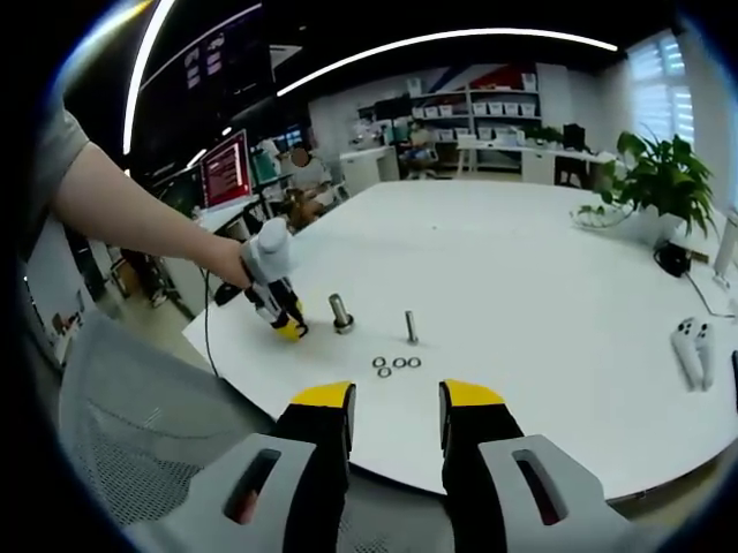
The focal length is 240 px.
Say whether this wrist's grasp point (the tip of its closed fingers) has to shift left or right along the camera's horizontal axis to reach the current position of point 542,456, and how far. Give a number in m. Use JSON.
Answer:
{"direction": "right", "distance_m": 0.033}

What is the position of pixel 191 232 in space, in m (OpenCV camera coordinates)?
(-0.275, -0.063, 0.258)

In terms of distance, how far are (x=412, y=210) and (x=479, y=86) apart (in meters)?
5.287

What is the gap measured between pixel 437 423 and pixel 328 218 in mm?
846

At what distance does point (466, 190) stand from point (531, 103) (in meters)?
4.877

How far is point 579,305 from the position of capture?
1.078 feet

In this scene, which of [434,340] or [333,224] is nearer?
[434,340]

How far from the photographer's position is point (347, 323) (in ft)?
1.276

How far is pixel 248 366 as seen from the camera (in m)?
0.353

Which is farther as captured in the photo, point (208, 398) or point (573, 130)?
point (573, 130)

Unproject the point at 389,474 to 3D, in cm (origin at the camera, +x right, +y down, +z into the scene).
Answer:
(0.2, 20.7, 19.5)

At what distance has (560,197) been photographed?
77.9 cm

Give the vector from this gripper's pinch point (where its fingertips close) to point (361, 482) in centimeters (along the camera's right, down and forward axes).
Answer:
(-3.9, 16.2, 6.3)

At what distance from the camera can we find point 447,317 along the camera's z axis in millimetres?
380

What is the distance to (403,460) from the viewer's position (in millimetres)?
208

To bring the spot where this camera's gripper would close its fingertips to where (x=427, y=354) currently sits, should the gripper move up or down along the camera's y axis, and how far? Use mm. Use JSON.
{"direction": "down", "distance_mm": 53}

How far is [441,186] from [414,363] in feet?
3.115

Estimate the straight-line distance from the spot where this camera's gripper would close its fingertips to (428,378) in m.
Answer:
0.188

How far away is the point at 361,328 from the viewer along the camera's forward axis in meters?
0.394

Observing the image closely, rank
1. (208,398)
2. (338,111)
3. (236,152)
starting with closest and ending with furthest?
(208,398)
(236,152)
(338,111)

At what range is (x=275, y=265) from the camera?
291mm

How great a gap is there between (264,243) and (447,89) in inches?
234.24

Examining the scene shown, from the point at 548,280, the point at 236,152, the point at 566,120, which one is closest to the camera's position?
the point at 548,280

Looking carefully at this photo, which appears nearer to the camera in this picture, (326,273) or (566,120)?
(326,273)

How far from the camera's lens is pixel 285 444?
0.058m

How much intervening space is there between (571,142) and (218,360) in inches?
162.87

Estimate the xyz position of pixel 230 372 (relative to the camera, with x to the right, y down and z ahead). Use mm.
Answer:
(-279, 170, 343)
